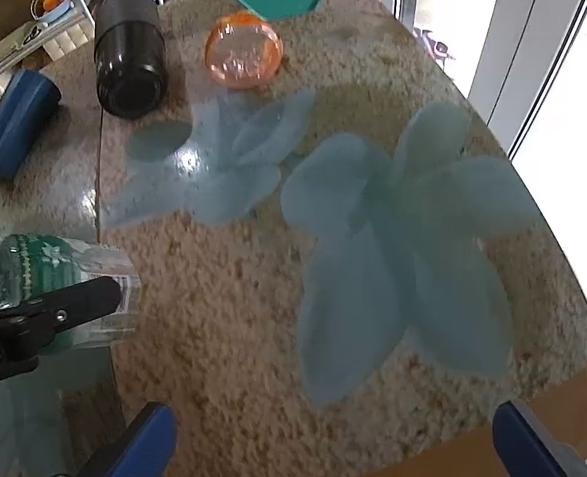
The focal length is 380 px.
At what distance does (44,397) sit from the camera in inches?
8.92

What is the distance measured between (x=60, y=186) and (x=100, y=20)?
191mm

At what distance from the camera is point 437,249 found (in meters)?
0.233

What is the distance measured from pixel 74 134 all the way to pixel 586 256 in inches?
31.27

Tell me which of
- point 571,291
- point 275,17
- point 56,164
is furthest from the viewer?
point 275,17

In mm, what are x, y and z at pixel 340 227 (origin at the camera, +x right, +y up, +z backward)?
(31, 8, -250)

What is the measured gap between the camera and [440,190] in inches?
9.95

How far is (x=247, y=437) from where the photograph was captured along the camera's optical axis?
198mm

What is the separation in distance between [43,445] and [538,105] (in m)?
0.834

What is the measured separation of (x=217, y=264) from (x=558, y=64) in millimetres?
619

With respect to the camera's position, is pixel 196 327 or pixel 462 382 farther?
pixel 196 327

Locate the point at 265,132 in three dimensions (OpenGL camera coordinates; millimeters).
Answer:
(-24, 86, -297)

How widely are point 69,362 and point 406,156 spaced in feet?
0.962

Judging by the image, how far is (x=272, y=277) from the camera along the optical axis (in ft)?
0.790

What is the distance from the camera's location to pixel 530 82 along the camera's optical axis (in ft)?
1.805

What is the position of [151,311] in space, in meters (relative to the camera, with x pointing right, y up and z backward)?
(-0.098, -0.047, -0.242)

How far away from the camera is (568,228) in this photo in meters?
0.617

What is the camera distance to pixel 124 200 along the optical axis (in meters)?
0.290

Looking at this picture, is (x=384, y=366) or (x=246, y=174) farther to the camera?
(x=246, y=174)

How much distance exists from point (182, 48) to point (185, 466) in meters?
0.401

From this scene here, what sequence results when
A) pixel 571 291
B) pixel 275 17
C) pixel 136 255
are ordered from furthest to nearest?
1. pixel 275 17
2. pixel 136 255
3. pixel 571 291

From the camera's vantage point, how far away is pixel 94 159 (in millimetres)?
320

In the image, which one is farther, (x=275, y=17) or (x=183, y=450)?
(x=275, y=17)
